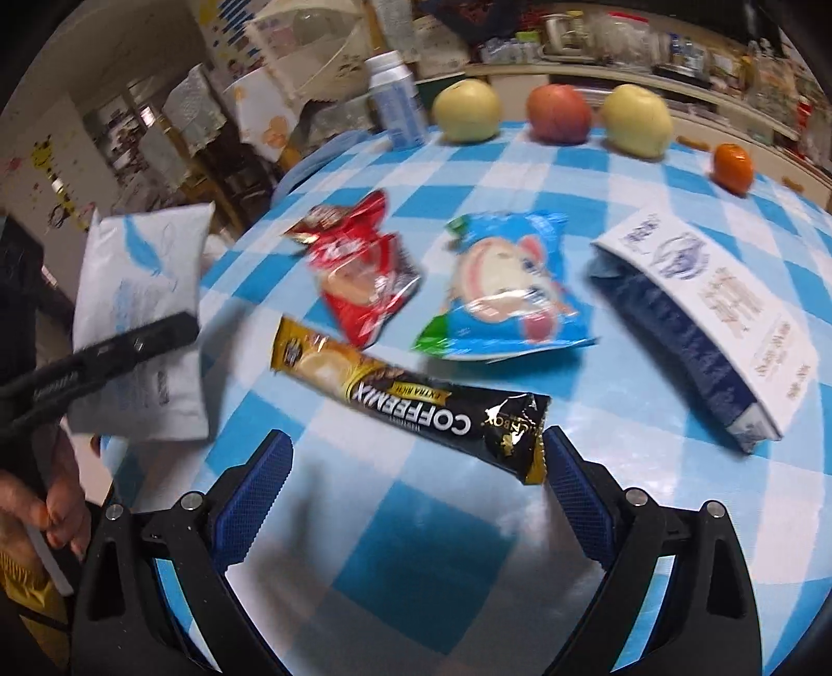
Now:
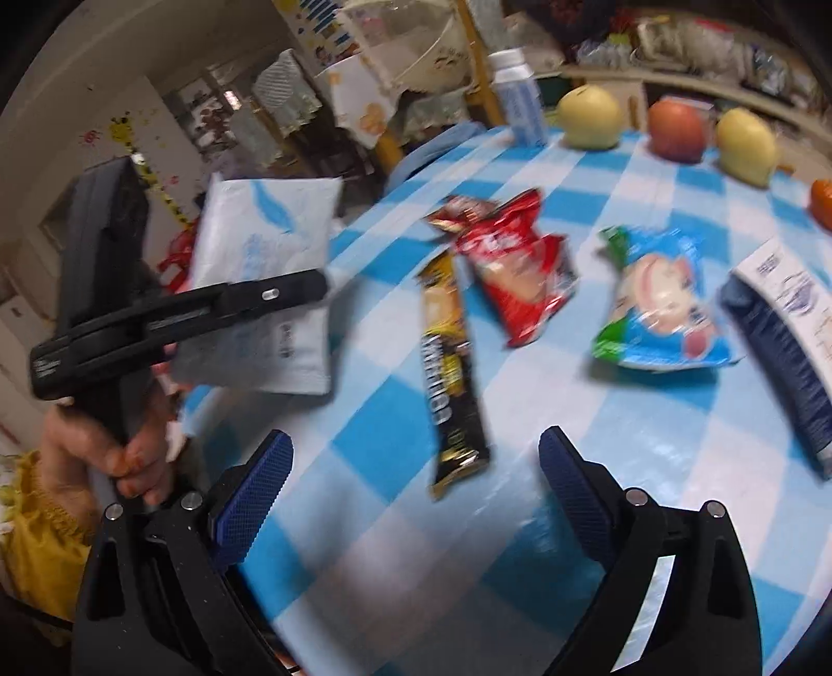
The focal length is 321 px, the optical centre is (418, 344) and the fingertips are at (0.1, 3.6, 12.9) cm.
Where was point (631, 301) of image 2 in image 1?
[458, 291]
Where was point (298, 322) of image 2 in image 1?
[172, 367]
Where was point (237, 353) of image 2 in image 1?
[120, 406]
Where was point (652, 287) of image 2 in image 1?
[482, 273]
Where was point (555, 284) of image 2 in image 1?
[394, 284]
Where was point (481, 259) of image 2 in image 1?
[324, 268]
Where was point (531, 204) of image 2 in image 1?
[373, 206]
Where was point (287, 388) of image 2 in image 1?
[173, 435]
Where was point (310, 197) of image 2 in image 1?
[178, 232]
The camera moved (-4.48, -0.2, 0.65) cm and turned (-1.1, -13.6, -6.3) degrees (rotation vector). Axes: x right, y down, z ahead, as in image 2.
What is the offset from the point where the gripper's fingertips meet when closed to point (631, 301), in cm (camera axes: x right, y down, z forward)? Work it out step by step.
Match in image 1: (458, 291)
Lens distortion: too large to triangulate
Depth ≈ 11.8 cm
Right of the camera ≈ 9.4 cm
Down from the camera ≈ -1.9 cm
From the fingertips = (right, down, depth) − fingertips = (9.4, -1.9, 11.8) − (0.1, 3.6, 12.9) = (9.3, -5.5, -1.1) cm
Would closing now pinch that exact spot? no
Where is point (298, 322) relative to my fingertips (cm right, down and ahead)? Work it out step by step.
Match in image 1: (172, 367)
Lens distortion: too large to triangulate
Depth ≈ 17.3 cm
Right of the camera ≈ -6.8 cm
Down from the camera ≈ -1.3 cm
From the fingertips = (right, down, depth) − fingertips = (-6.8, -1.3, 17.3) − (0.1, 3.6, 12.9) = (-6.9, -4.9, 4.4) cm
Would closing now pinch that exact spot? no
